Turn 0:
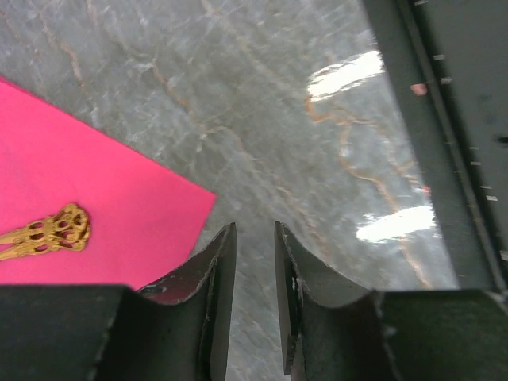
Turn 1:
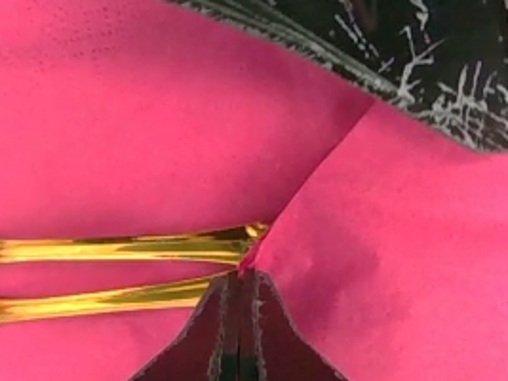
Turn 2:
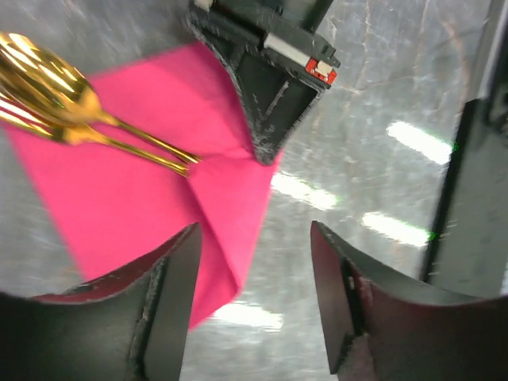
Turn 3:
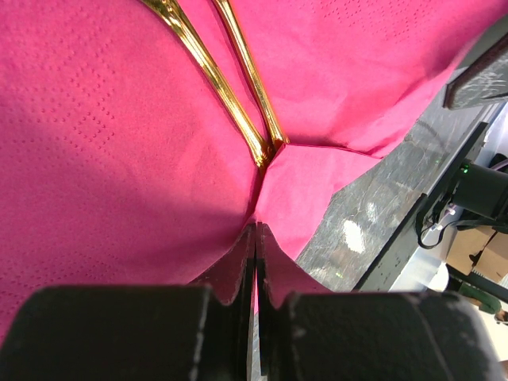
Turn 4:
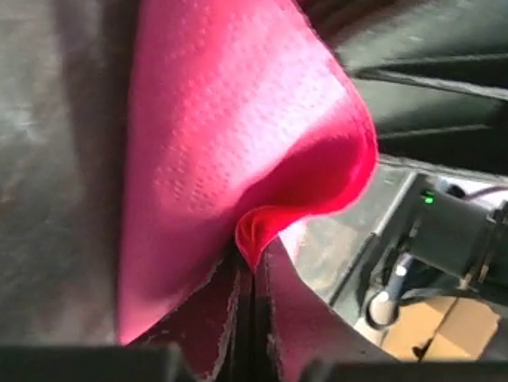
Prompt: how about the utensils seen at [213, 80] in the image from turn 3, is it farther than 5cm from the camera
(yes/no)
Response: Yes

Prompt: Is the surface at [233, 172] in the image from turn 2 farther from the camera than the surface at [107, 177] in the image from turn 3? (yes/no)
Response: Yes

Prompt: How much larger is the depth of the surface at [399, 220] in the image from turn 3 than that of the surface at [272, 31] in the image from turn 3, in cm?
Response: 24.2cm

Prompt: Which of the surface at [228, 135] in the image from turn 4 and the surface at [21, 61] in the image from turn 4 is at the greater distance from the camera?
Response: The surface at [228, 135] in the image from turn 4

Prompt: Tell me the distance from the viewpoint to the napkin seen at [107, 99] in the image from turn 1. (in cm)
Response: 17.0cm

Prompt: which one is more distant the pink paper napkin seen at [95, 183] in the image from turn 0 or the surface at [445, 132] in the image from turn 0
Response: The pink paper napkin seen at [95, 183] in the image from turn 0

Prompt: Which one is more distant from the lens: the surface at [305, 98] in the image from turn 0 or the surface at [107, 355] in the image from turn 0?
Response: The surface at [305, 98] in the image from turn 0

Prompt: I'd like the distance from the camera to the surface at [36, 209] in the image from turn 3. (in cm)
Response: 8.2cm

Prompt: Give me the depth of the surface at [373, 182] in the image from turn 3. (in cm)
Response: 24.3cm

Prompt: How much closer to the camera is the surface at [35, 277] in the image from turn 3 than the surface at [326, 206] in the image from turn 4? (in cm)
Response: 3.4cm

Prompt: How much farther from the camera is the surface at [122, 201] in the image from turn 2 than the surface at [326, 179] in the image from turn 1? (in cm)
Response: 7.2cm

